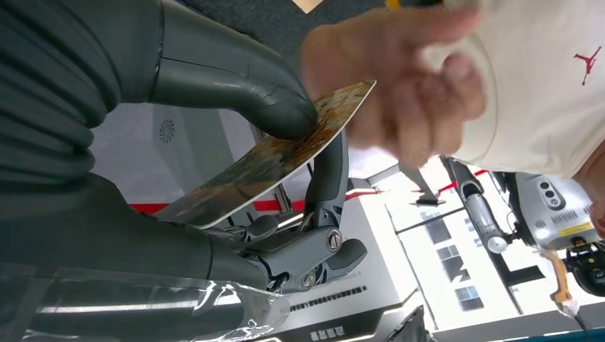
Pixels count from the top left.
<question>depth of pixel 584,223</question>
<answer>Estimated at 1.260 m.</answer>
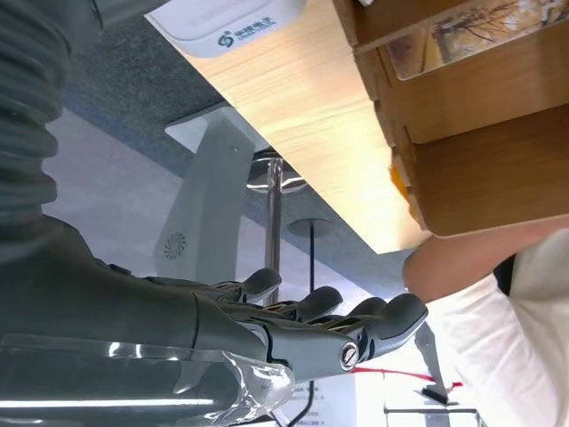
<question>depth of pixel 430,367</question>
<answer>Estimated at 3.217 m.</answer>
